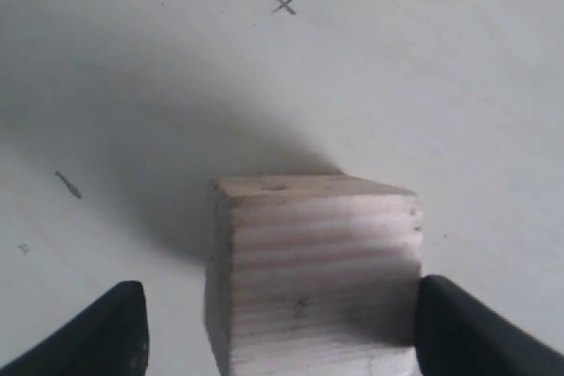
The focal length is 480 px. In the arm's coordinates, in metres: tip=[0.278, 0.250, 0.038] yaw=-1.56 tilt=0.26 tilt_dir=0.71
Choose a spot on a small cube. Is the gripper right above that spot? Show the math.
Small cube: at (314, 267)
Spot straight below the gripper: (282, 315)
Gap right in the image: about 0.008 m
Gap up in the image: about 0.016 m
Image right, in the arm's axes = (cos(yaw), sin(yaw)) = (cos(-1.56), sin(-1.56)) = (0.011, -1.000)
Image up, in the arm's axes = (-sin(yaw), cos(yaw)) = (1.000, 0.011)
Move = gap right * image right + gap up * image up = 0.008 * (0.011, -1.000) + 0.016 * (1.000, 0.011) = (0.016, -0.008) m
Goal = tip + move = (0.278, 0.250) + (0.016, -0.008) = (0.294, 0.242) m
Length of the move = sqrt(0.016^2 + (-0.008)^2) = 0.018 m
Lined up (within 0.02 m)? 0.018 < 0.02, so yes
